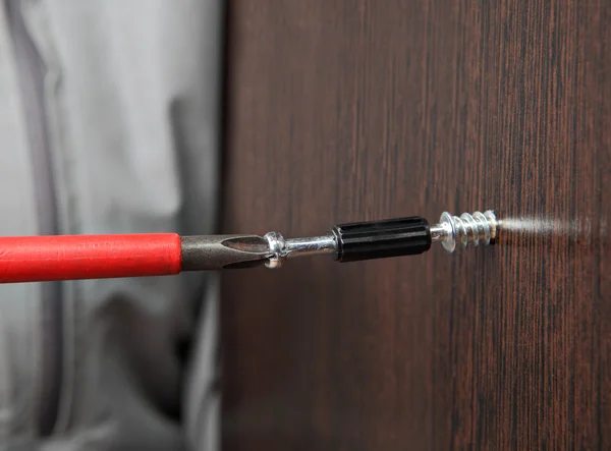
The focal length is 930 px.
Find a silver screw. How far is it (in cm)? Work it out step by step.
Position in the image: (465, 229)
Edge pixels: (431, 234), (497, 225)
Apparent span = √((497 - 431)² + (234 - 225)²) = 67 px
Real span ≈ 1.3 cm
Depth = focal length · real span / apparent span = 930 · 1.3 / 67 = 18.0 cm
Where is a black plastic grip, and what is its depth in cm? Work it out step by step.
Position in the image: (382, 238)
Edge pixels: (337, 243), (430, 233)
Apparent span = √((430 - 337)² + (243 - 233)²) = 94 px
Real span ≈ 1.8 cm
Depth = focal length · real span / apparent span = 930 · 1.8 / 94 = 17.8 cm
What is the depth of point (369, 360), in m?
0.240
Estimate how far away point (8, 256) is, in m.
0.161
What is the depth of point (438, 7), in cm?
20.0
